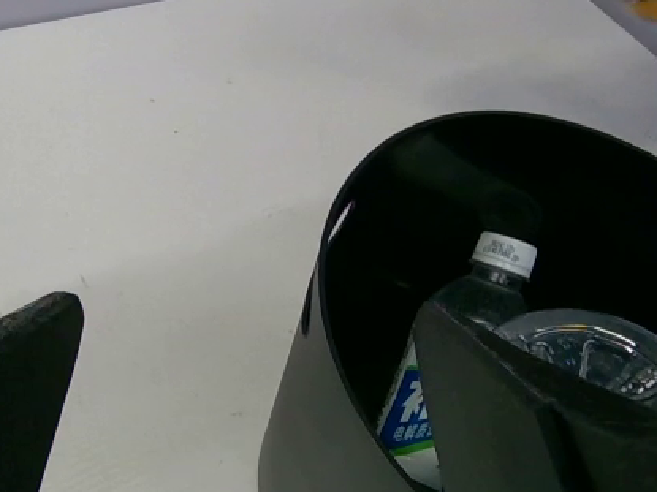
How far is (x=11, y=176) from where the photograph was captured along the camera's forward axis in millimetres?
492

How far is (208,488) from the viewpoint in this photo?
39.2 centimetres

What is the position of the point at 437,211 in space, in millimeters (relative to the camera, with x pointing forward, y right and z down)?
(315, 54, -17)

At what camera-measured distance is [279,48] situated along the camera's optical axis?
0.657 meters

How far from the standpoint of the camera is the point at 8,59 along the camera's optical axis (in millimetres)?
566

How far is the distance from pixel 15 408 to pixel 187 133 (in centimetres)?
47.7

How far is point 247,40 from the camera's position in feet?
2.148

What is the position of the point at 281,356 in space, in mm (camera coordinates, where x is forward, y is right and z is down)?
(457, -35, 81)

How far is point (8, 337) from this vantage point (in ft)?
0.350

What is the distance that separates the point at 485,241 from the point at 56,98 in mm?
421

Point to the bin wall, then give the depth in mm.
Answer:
(355,489), 211 mm

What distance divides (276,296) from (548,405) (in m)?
0.403

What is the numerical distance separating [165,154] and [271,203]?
10.5cm

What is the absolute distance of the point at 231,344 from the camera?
45.3 cm

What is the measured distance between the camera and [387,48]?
697mm

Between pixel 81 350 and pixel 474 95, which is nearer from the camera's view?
pixel 81 350

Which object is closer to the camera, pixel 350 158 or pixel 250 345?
pixel 250 345

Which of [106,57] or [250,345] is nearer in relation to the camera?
[250,345]
